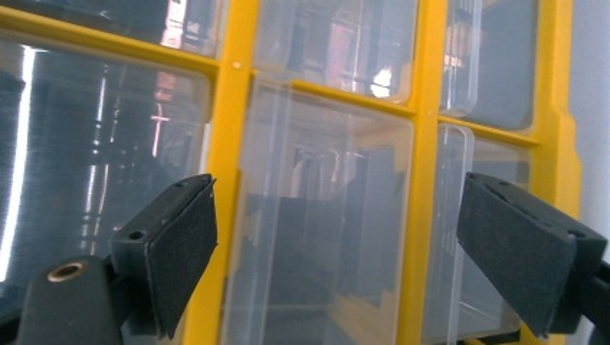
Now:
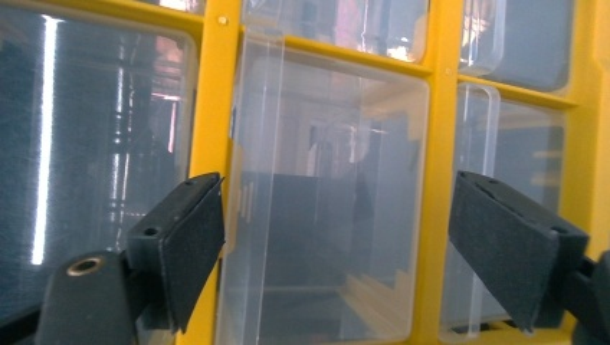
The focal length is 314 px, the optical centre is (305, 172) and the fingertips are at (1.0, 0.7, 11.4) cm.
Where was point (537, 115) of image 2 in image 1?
[506, 151]
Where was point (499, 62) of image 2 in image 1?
[474, 107]
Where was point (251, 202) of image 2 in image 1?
[258, 228]
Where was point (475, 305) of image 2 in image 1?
[452, 324]
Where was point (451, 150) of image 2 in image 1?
[432, 181]
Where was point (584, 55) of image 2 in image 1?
[545, 101]
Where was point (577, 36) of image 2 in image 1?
[539, 85]
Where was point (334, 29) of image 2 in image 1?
[325, 72]
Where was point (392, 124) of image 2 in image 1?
[378, 155]
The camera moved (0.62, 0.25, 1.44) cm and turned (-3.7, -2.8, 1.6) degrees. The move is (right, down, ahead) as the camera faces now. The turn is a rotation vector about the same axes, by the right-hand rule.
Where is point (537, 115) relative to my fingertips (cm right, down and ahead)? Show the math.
Match in image 1: (506, 151)
Lens distortion: small
Corrected for the turn = (506, 151) rotated by (3.7, 2.8, -1.6) degrees = (529, 123)
Parallax in x = 529 - 537 = -8 px, too small to triangulate
Estimated depth ≈ 16.1 cm
Right of the camera = (x - centre x) × depth / focal length = (537 - 305) × 16.1 / 314 = 11.9 cm
Down from the camera = (y - centre y) × depth / focal length = (115 - 172) × 16.1 / 314 = -2.9 cm
From the fingertips = (right, down, depth) - fingertips = (11.9, -2.9, 16.1) - (1.0, 0.7, 11.4) = (10.9, -3.6, 4.7) cm
Between the fingers? no
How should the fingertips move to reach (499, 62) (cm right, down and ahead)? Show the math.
Match in image 1: (474, 107)
Lens distortion: small
Corrected for the turn = (474, 107) rotated by (3.7, 2.8, -1.6) degrees = (495, 78)
Parallax in y = 78 - 62 = 16 px
Pixels from centre = 78 - 172 = -94 px
Depth = (focal length × move down - pixels from centre × move ahead) / parallax = (314 × 0.25 - (-94) × 1.44) / 16 = (78.5 - (-135.36)) / 16 = 213.86 / 16 = 13.4 cm
Right of the camera ≈ 8.4 cm
Down from the camera ≈ -4.8 cm
From the fingertips = (right, down, depth) - fingertips = (8.4, -4.8, 13.4) - (1.0, 0.7, 11.4) = (7.4, -5.5, 2.0) cm
Between the fingers? no
